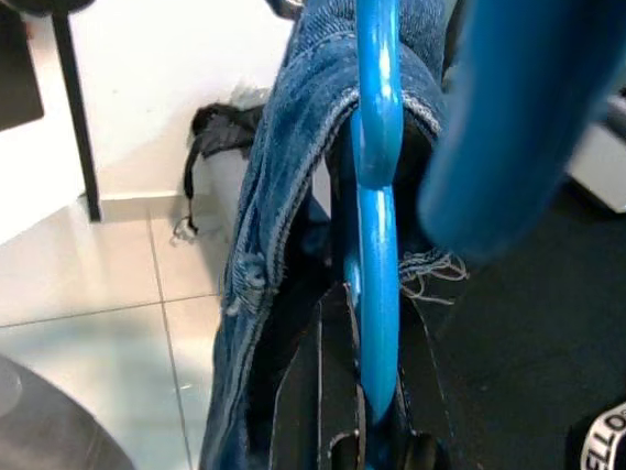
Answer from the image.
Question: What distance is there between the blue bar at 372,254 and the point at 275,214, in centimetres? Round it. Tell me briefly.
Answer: Approximately 4 centimeters.

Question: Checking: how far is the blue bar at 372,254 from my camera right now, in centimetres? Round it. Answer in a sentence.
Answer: It's 8 centimeters away.

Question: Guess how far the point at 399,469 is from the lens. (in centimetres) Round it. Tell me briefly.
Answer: Depth: 7 centimeters.

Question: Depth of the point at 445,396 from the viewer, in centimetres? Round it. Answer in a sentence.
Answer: I'd say 7 centimeters.

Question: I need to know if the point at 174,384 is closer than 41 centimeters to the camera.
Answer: no

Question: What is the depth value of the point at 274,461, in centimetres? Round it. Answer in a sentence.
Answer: The depth is 7 centimeters.

